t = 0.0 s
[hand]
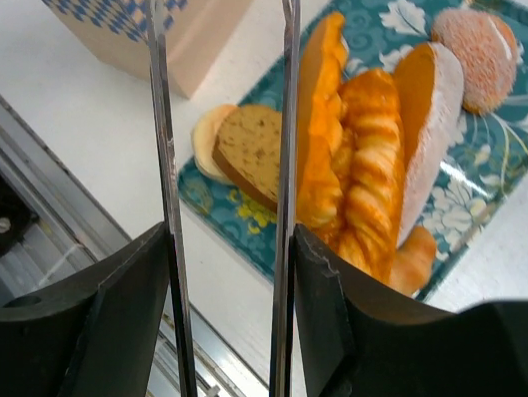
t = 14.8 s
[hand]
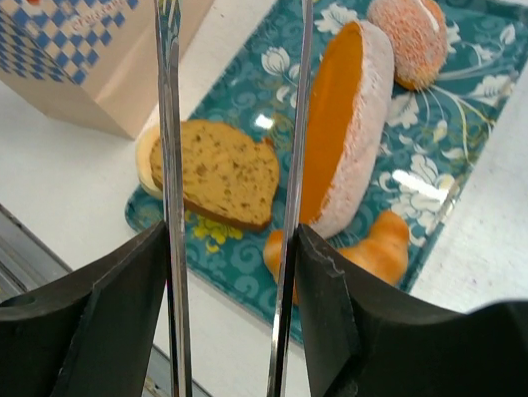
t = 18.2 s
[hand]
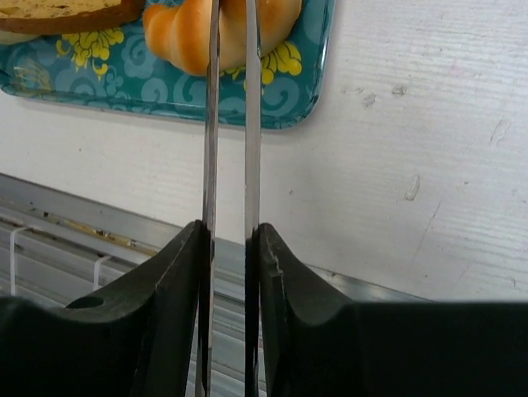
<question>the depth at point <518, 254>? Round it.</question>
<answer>8 inches</answer>
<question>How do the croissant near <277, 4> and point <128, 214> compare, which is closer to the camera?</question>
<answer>the croissant near <277, 4></answer>
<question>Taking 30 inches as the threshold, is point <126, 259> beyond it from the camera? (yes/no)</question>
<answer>no</answer>
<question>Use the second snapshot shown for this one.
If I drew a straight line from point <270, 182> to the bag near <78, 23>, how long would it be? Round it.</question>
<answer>9 inches</answer>
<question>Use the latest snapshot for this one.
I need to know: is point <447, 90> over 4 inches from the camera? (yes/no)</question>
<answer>yes</answer>
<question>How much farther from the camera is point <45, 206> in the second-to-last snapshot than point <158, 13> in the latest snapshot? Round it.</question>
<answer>8 inches</answer>
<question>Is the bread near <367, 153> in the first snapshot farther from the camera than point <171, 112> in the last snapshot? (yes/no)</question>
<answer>yes</answer>
